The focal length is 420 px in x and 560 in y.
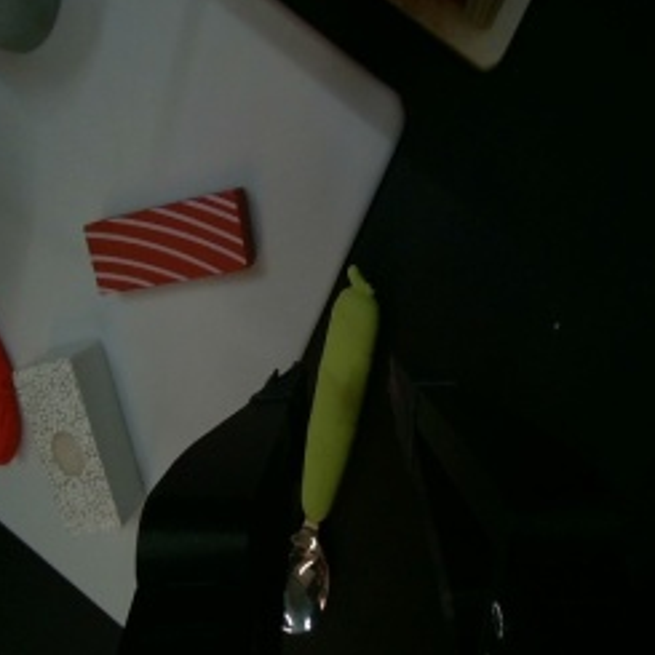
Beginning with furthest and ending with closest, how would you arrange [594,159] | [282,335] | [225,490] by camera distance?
[282,335]
[594,159]
[225,490]

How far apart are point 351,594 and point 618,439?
0.438 feet

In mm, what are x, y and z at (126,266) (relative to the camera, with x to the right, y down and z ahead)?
(-86, -20, 179)

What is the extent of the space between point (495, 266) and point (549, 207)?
0.080 ft

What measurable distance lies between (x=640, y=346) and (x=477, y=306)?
0.061 meters

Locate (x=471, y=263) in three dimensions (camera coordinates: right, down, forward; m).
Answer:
(0.057, -0.019, 0.165)

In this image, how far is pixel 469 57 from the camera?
0.145m

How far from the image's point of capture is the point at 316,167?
0.544ft

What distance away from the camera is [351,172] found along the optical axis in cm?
16.4

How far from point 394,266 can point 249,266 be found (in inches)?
2.32

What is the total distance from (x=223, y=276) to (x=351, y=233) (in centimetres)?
5.8

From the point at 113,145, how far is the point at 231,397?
0.098 metres

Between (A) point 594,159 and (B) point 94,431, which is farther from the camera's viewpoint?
(B) point 94,431

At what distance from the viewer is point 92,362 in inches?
7.84

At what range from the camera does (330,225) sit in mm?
170

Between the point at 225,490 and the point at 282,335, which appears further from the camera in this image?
the point at 282,335

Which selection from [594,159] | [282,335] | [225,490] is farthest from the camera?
[282,335]

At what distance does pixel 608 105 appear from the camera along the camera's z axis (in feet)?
0.470

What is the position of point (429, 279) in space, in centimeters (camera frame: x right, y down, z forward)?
(4.1, -1.5, 17.0)

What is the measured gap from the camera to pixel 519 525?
0.234 ft

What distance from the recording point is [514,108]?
0.150m

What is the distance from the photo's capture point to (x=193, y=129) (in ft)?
0.564
